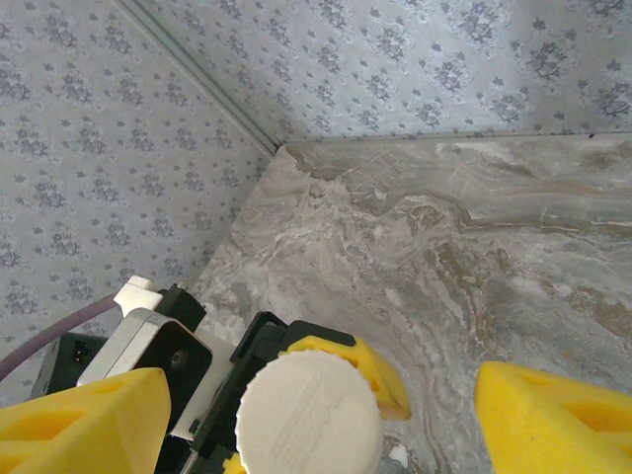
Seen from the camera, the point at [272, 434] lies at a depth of 9.8 cm.
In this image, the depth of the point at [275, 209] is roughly 75.3 cm.
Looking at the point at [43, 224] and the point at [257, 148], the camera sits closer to the point at [43, 224].
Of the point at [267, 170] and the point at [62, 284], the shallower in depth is the point at [62, 284].
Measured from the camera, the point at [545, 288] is 39.3 cm away.
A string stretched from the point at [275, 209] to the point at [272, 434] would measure 66.7 cm.
